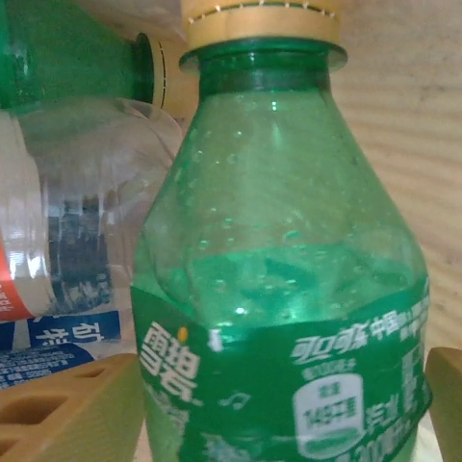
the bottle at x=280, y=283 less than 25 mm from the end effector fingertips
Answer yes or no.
no

